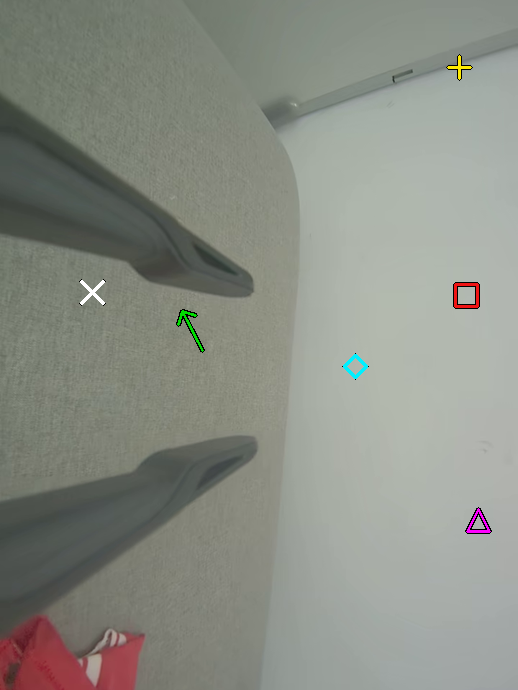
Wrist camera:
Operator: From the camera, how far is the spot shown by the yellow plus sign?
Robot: Around 64.0 centimetres.
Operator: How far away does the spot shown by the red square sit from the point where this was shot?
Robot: Around 55.9 centimetres.
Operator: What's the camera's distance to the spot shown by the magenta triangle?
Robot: Around 48.4 centimetres.
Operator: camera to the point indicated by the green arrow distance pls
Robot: Around 30.1 centimetres.
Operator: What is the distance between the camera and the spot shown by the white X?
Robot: Around 23.5 centimetres.
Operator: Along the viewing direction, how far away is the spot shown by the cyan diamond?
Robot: Around 62.9 centimetres.
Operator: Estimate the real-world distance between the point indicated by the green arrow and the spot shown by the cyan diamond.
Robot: Around 41.1 centimetres.
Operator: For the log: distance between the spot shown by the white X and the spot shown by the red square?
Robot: Around 54.8 centimetres.
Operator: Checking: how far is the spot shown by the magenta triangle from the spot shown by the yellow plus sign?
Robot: Around 77.0 centimetres.
